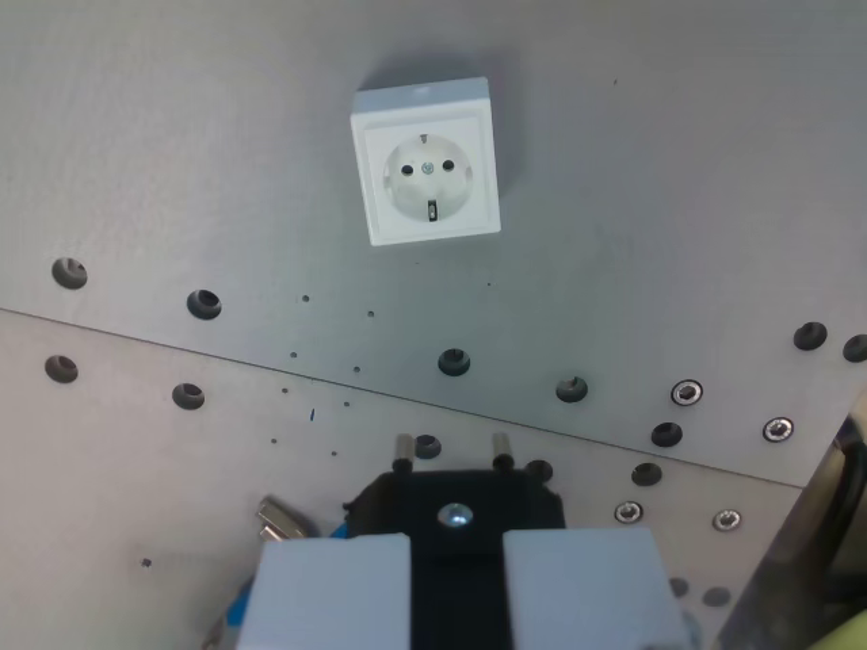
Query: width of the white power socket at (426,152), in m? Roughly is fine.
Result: 0.06
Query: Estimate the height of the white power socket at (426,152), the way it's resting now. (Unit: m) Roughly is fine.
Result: 0.05
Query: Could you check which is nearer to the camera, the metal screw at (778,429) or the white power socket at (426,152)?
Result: white power socket
